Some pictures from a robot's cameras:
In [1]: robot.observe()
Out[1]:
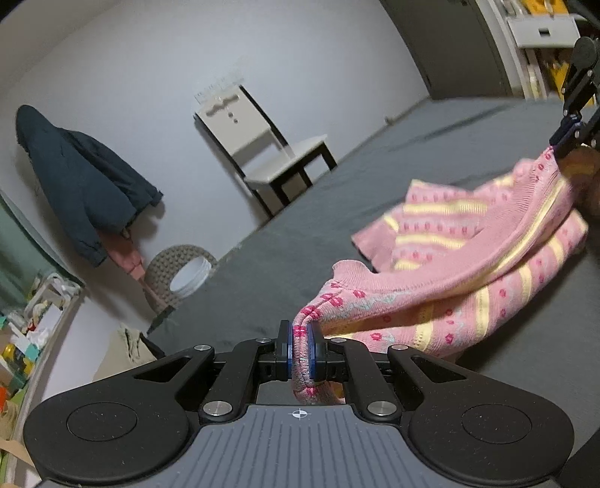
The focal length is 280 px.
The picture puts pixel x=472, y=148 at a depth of 0.436 meters.
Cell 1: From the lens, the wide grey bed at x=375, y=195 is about 0.483 meters away.
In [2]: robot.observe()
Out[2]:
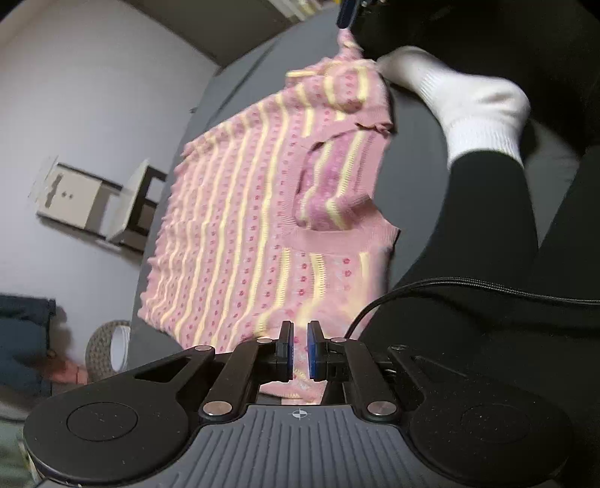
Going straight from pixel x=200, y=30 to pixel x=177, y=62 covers 0.476 meters.
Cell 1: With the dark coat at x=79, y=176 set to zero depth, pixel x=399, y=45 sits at 1.197 meters.
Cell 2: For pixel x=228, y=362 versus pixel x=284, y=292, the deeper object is pixel x=284, y=292.
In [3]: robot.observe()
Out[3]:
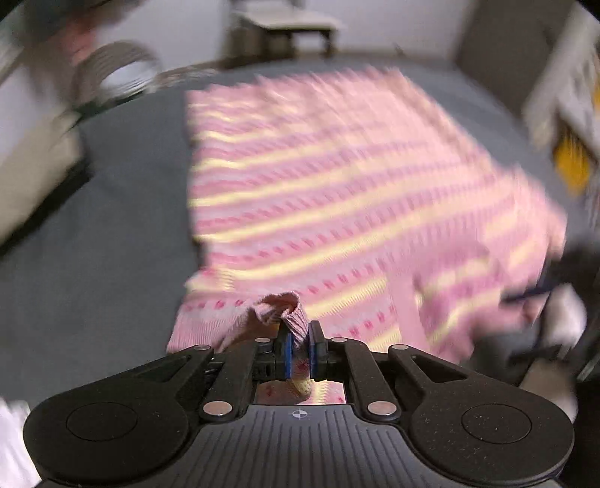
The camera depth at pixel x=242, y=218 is 0.284 meters.
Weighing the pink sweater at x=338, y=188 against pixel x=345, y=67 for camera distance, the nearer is the pink sweater at x=338, y=188.
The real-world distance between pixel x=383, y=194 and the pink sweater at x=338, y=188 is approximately 0.057 meters.
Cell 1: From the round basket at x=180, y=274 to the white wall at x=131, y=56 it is 1.338 meters.
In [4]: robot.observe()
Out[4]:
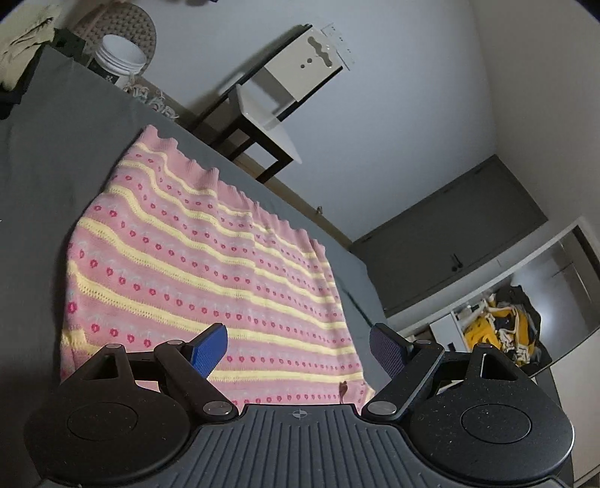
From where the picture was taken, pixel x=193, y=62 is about 1.178 meters away.
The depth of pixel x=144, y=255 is 0.246 meters.
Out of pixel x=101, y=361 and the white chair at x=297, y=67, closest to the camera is pixel x=101, y=361.
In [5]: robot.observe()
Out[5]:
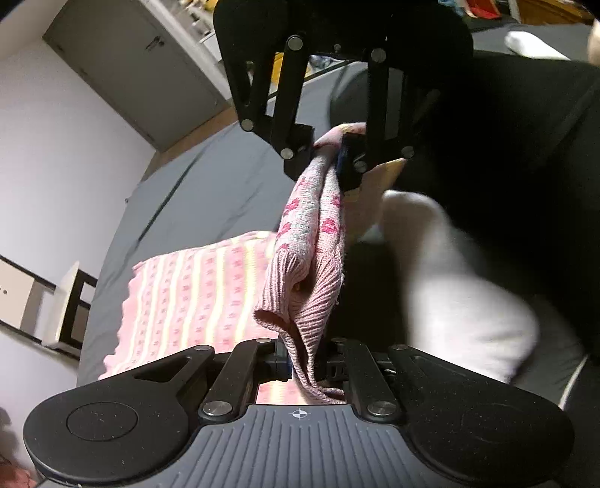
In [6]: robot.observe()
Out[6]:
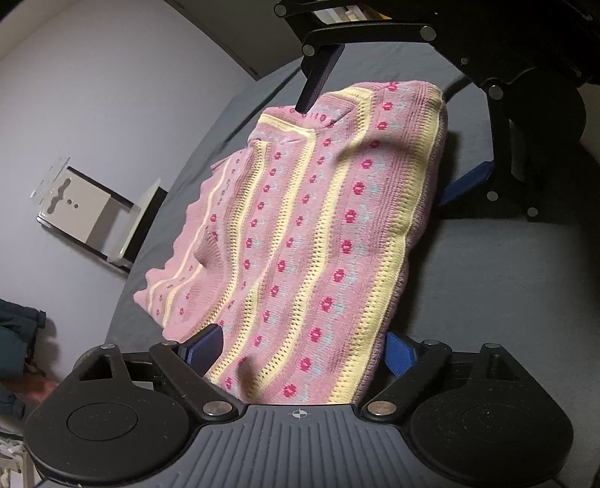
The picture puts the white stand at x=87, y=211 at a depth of 1.126 meters.
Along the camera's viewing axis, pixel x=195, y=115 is 1.738 meters out.
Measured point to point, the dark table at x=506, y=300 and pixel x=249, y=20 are 2.799 meters apart.
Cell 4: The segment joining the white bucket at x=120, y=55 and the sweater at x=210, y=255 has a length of 1.044 meters.
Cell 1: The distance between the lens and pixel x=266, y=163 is 1.588 meters.
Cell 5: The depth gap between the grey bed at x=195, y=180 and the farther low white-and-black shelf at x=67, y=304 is 0.332 meters.
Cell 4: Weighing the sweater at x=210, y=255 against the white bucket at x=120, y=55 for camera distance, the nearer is the sweater.
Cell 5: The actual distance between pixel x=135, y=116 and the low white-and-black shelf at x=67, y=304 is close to 2.145 meters.
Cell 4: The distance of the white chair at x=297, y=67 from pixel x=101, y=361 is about 1.649 meters.
